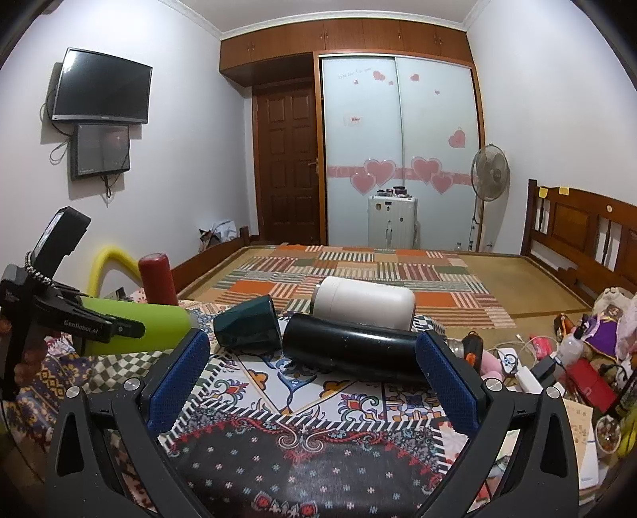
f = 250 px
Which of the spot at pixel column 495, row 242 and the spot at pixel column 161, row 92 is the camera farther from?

The spot at pixel column 495, row 242 is further away.

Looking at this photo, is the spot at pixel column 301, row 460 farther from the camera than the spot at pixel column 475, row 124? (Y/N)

N.

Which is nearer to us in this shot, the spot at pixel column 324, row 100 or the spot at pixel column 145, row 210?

Looks like the spot at pixel column 145, row 210.

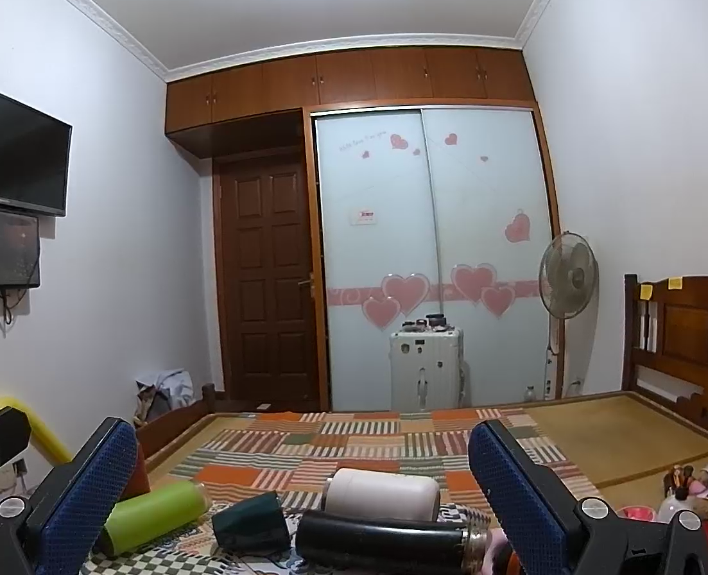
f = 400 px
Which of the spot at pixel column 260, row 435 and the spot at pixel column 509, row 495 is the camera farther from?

The spot at pixel column 260, row 435 is further away.

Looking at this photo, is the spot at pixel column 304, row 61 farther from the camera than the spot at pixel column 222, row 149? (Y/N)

N.

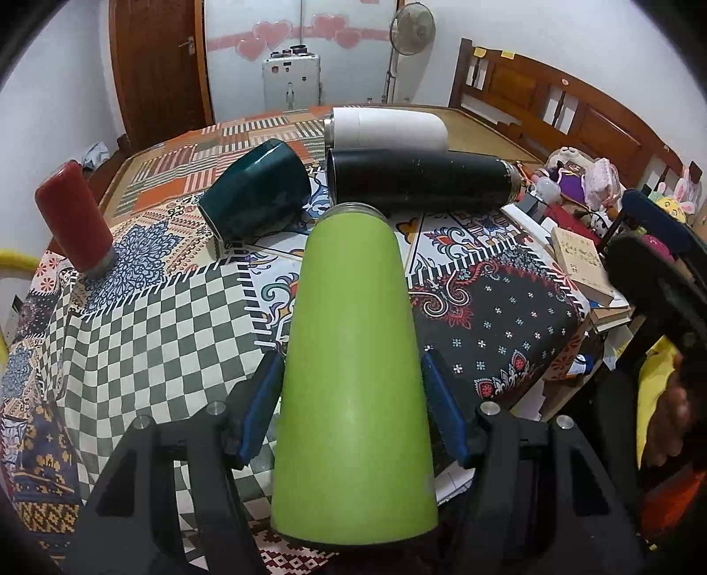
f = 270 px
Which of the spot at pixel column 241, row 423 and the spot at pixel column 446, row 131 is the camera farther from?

The spot at pixel column 446, row 131 is further away.

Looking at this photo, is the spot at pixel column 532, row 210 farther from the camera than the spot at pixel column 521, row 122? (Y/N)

N.

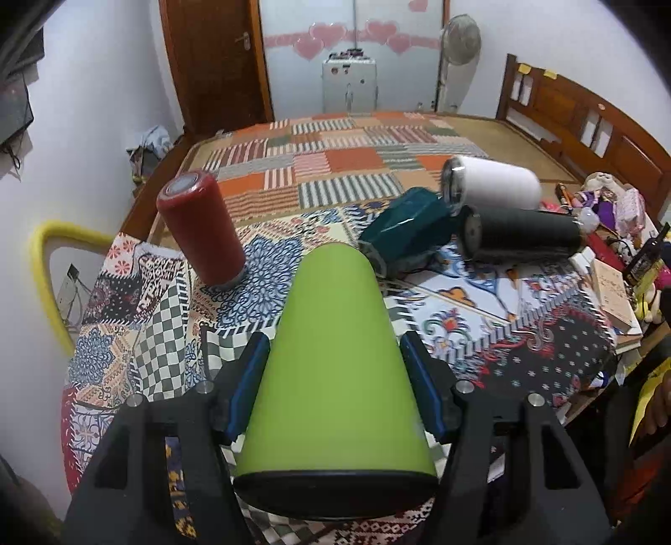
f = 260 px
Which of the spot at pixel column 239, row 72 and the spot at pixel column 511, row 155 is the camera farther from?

The spot at pixel column 239, row 72 is further away.

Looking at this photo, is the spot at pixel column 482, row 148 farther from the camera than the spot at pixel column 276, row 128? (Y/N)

N.

